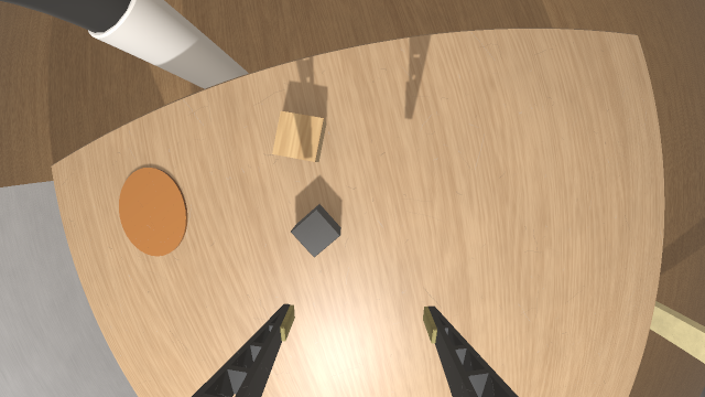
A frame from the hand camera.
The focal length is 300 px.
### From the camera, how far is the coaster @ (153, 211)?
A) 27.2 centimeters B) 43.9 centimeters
A

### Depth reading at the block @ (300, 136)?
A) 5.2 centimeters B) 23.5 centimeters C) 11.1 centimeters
B

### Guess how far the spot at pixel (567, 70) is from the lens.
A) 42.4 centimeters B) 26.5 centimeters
B

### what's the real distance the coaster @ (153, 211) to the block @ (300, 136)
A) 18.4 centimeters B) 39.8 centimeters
A

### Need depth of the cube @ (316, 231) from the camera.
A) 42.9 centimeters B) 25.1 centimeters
B

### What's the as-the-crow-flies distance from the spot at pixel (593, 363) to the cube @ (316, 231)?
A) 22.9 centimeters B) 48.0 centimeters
B

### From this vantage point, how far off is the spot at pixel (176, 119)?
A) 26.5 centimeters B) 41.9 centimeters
A

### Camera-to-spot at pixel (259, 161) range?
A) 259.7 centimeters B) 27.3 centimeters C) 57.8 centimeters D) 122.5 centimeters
B

